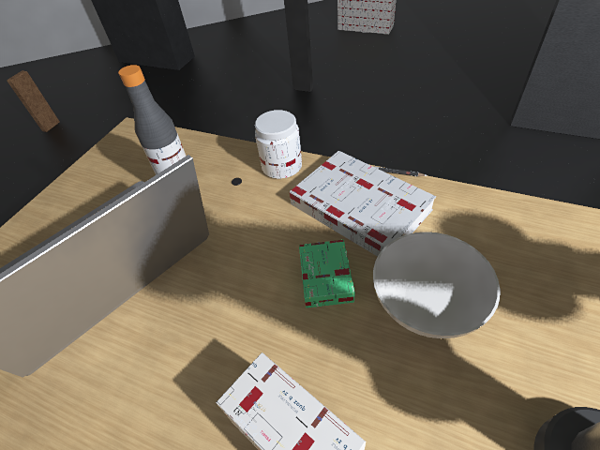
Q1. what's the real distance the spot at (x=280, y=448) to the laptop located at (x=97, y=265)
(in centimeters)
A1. 29.5 cm

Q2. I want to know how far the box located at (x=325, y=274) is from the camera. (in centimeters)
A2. 53.5 cm

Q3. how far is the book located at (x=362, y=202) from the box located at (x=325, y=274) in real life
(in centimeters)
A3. 14.6 cm

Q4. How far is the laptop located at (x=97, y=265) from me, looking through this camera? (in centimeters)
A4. 46.2 cm

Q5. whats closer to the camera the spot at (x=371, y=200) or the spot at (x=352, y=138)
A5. the spot at (x=371, y=200)

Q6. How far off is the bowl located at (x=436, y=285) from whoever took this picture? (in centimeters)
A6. 53.6 cm

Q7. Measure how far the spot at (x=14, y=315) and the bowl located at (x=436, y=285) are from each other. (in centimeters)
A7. 51.0 cm

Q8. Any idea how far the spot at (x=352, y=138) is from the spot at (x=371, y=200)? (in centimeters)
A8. 127.7 cm

